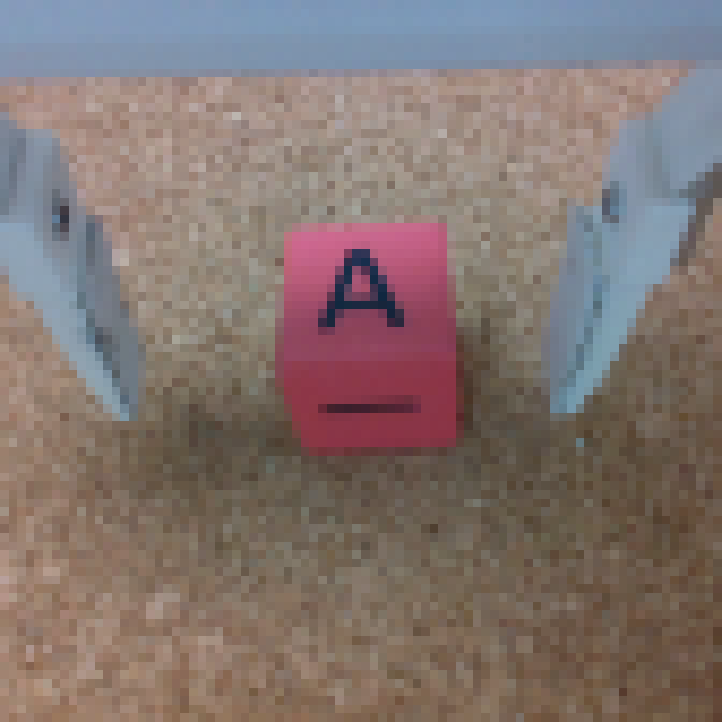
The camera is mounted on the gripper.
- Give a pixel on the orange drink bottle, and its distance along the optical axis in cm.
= orange drink bottle not visible
